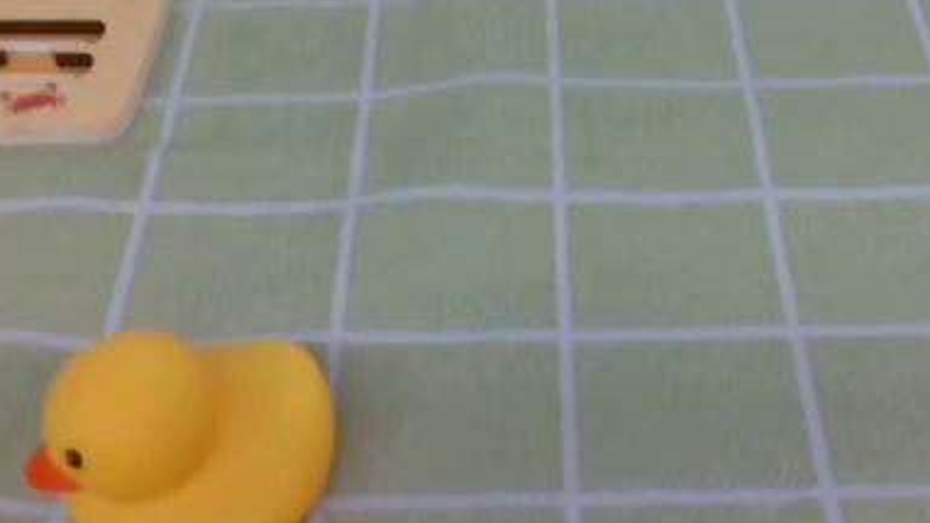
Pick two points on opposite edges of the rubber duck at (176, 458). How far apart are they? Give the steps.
Physical size ≈ 5.7 cm
Opposite edges: (39, 448), (331, 471)
Apparent size = √((331 - 39)² + (471 - 448)²) = 293 px
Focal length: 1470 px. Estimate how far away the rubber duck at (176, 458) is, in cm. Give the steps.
Depth = focal length × physical size / apparent size = 1470 × 5.7 / 293 = 28.6 cm
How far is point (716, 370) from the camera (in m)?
0.334
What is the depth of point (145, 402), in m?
0.272
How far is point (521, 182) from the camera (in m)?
0.376
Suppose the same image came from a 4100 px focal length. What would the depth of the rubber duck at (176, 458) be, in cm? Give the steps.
Depth = focal length × physical size / apparent size = 4100 × 5.7 / 293 = 79.8 cm
